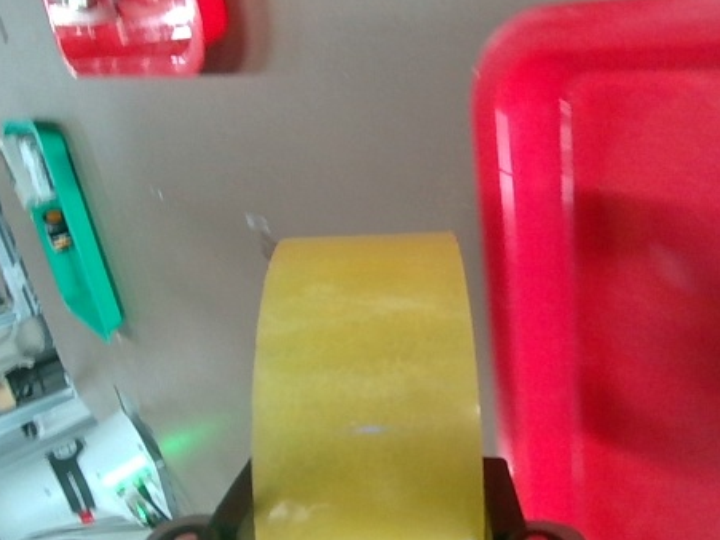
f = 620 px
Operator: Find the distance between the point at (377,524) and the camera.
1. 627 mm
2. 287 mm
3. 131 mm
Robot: 3. 131 mm
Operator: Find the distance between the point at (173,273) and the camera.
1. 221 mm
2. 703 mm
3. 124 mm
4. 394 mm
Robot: 2. 703 mm
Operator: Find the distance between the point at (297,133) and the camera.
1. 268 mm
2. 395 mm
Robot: 2. 395 mm
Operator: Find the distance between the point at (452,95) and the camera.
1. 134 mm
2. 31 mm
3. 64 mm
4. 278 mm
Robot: 4. 278 mm
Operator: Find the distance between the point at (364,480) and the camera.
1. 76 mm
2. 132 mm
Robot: 2. 132 mm
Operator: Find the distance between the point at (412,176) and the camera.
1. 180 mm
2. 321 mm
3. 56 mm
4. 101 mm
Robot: 2. 321 mm
